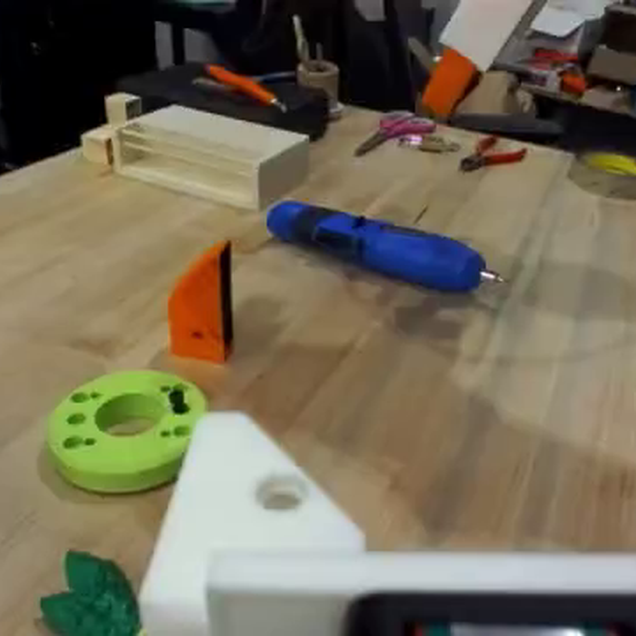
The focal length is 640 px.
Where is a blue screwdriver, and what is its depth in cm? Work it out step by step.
Pixel: (419, 257)
Opposite edges: (267, 219), (500, 278)
Size in pixels = sqrt((500 - 267)^2 + (278 - 219)^2) = 240 px
Physical size: about 21.9 cm
Distance from the camera = focal length * physical size / size in pixels = 640 * 21.9 / 240 = 58.4 cm
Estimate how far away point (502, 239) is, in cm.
65.9
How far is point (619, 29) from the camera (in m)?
1.738
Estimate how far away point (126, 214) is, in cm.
63.5
